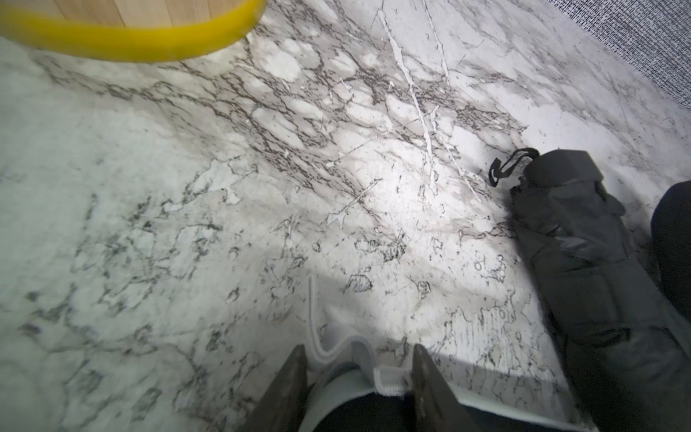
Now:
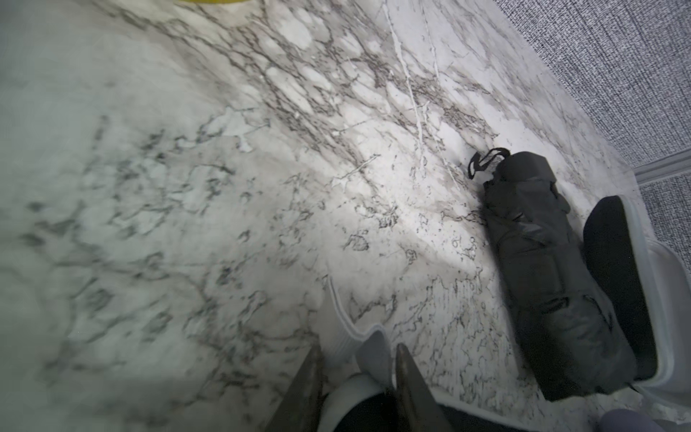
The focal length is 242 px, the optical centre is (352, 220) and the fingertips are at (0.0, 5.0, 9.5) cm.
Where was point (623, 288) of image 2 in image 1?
out of view
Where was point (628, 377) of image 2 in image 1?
out of view
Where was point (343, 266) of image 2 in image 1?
[343, 312]
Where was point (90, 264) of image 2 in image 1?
[82, 347]
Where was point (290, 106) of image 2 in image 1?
[279, 145]
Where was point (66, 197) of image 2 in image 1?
[59, 282]
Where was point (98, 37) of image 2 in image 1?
[88, 118]
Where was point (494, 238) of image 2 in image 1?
[527, 253]
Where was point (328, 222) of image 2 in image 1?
[324, 265]
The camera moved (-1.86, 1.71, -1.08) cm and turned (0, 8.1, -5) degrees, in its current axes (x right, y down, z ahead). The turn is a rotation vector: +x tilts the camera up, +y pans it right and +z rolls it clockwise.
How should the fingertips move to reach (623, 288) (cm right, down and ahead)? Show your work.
In image 1: out of view, so can't triangulate
Depth by eye ≈ 21.5 cm
Right of the camera ≈ 24.1 cm
Down from the camera ≈ 5.7 cm
From the fingertips = (right, down, depth) − fingertips = (24.1, 5.7, 21.5) − (0.0, 5.0, 9.5) = (24.1, 0.7, 12.0) cm
Between the fingers? no
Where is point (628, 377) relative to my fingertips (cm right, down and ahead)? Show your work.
In image 1: out of view, so can't triangulate
Depth by eye ≈ 14.9 cm
Right of the camera ≈ 17.1 cm
Down from the camera ≈ 9.1 cm
From the fingertips = (right, down, depth) − fingertips = (17.1, 9.1, 14.9) − (0.0, 5.0, 9.5) = (17.1, 4.1, 5.4) cm
Between the fingers? no
